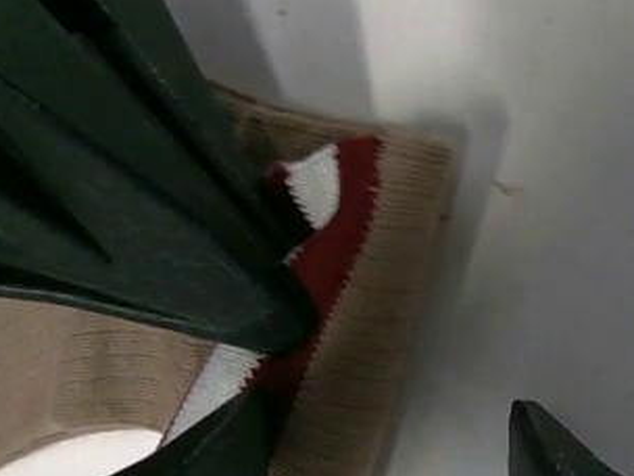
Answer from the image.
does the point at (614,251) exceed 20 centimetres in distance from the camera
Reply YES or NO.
NO
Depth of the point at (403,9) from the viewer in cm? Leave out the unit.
15.8
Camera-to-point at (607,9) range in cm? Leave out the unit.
13.5
